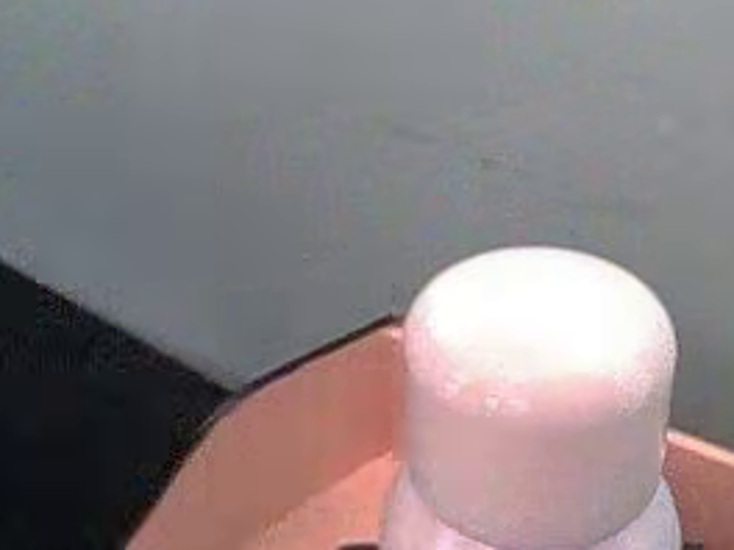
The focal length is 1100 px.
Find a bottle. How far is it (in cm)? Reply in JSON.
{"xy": [532, 518], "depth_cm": 12.4}
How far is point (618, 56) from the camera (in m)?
0.412
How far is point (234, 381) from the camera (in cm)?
64.8
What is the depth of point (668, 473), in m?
0.347
